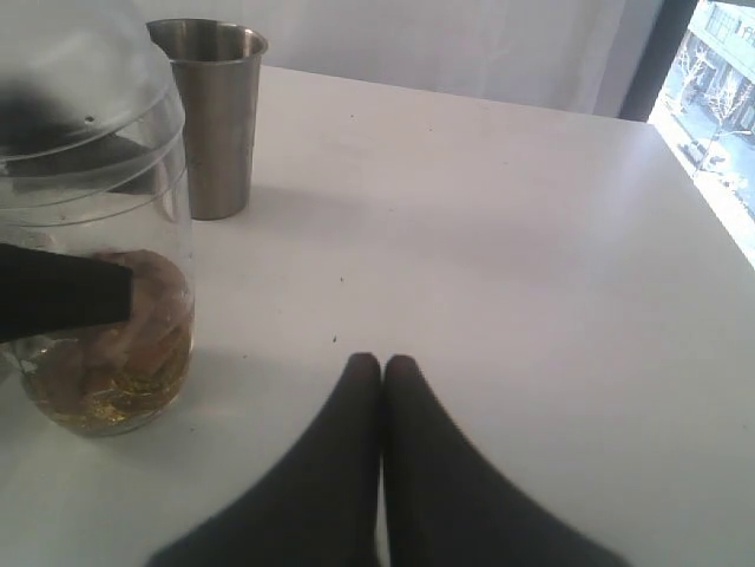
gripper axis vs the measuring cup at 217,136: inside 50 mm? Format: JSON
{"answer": false}

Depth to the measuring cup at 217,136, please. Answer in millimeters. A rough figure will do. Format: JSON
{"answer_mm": 397}

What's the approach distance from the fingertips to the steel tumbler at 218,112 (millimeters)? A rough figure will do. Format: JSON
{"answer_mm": 293}

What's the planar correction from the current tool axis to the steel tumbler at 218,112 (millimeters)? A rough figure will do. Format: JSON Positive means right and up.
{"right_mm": -101, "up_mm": 29}

